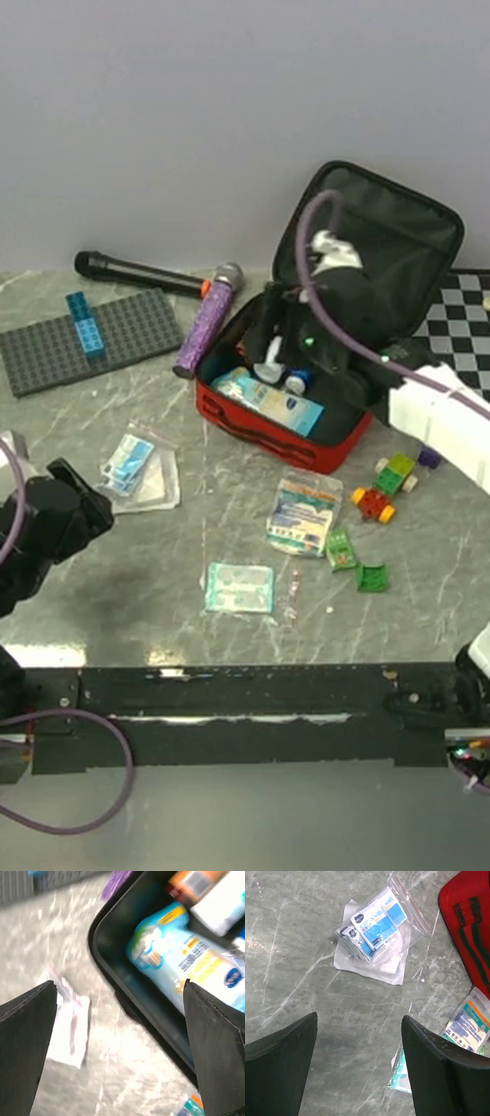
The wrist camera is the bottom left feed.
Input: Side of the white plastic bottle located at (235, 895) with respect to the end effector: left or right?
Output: right
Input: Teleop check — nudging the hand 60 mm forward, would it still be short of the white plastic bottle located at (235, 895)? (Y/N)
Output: Y
